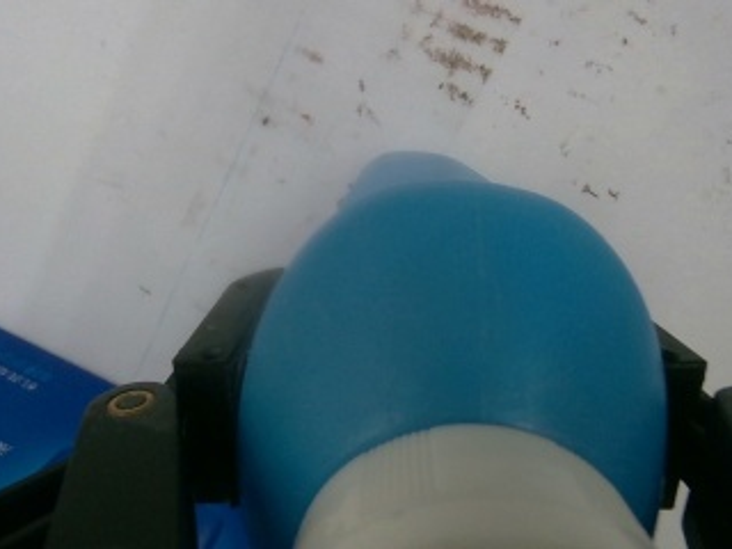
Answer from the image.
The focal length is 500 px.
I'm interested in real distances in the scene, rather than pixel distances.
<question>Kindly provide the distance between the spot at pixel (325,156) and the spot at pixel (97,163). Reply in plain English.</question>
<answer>Straight line: 100 mm.</answer>
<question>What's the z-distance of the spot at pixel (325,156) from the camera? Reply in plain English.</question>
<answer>Roughly 209 mm from the viewpoint.</answer>
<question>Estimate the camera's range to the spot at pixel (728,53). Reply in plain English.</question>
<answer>Approximately 193 mm.</answer>
